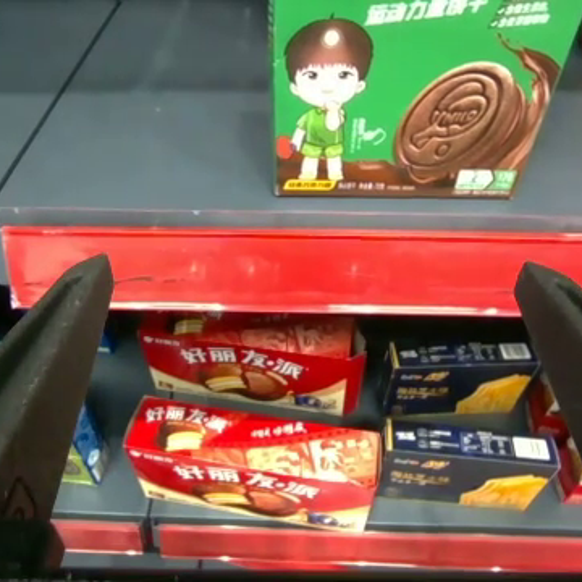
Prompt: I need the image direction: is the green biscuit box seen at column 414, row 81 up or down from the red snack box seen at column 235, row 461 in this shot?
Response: up

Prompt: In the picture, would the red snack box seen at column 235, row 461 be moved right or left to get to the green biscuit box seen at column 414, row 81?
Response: right

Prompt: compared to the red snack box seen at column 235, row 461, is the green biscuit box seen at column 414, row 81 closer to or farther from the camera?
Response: closer

